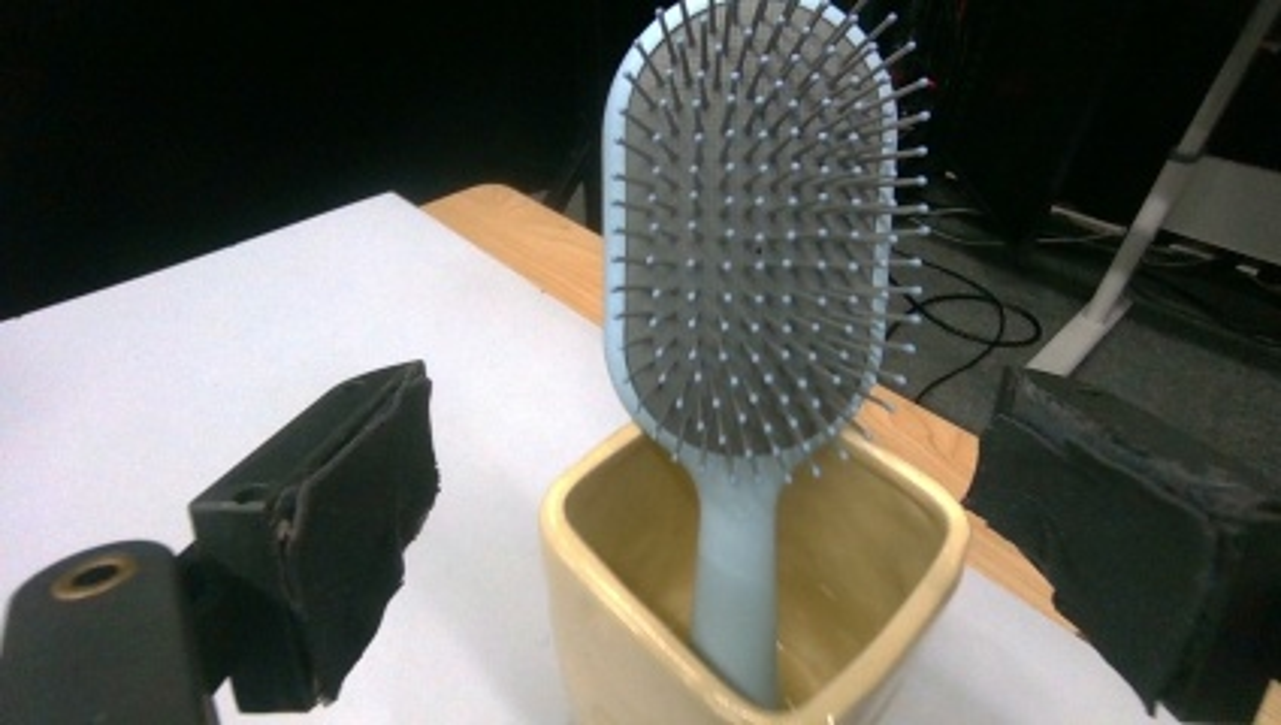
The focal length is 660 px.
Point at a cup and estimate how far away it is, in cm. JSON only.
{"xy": [635, 620], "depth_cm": 13.3}
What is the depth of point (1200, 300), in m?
1.529
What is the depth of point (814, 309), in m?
0.149
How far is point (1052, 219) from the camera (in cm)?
180.1
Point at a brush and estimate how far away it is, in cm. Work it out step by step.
Pixel: (756, 246)
Endpoints: (605, 356), (880, 356)
Size in pixels = 880 − 605 = 275 px
True size ≈ 6.5 cm
Depth = focal length × true size ÷ size in pixels = 660 × 6.5 ÷ 275 = 15.6 cm
